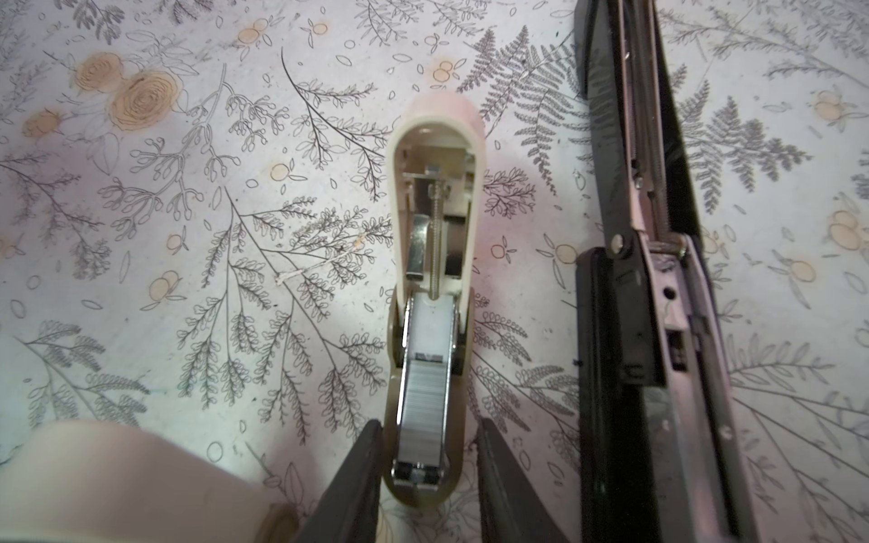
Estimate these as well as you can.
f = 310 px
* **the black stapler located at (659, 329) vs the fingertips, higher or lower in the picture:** higher
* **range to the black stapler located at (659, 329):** 8 centimetres
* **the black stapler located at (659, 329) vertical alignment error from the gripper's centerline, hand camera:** up 3 centimetres
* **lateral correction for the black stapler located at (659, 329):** right 7 centimetres
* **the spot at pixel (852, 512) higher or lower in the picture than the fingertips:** lower
